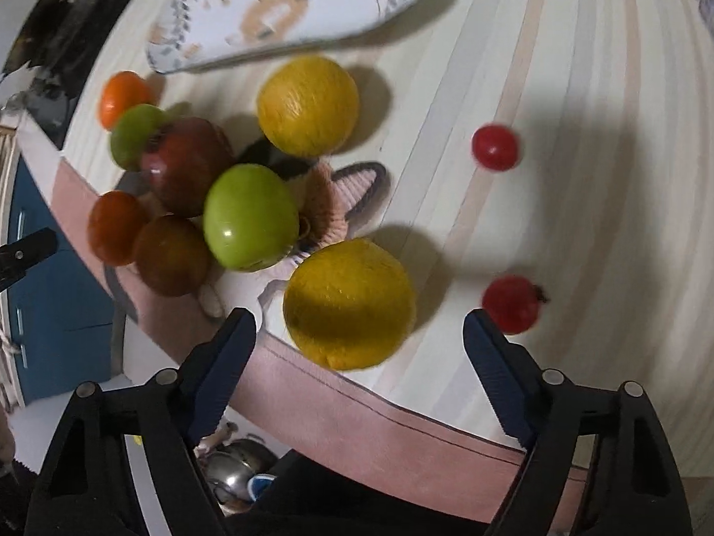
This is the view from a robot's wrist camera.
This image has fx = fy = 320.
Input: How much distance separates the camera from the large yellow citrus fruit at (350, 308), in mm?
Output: Approx. 127mm.
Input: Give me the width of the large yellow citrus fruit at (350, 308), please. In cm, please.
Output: Approx. 5.9cm.
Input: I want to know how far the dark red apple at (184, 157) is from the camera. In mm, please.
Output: Approx. 158mm.
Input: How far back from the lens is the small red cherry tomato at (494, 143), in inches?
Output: Approx. 5.8in.
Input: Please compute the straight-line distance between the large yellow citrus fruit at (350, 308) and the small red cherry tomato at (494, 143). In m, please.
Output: Approx. 0.108m.
